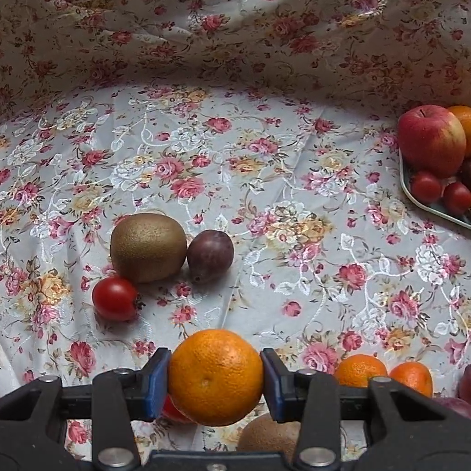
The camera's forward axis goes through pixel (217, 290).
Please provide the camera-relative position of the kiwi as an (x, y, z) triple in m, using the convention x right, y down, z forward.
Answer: -0.047, -0.019, 0.231
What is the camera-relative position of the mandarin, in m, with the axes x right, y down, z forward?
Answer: -0.001, 0.035, 0.118
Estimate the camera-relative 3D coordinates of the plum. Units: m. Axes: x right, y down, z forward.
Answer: -0.006, -0.015, 0.241
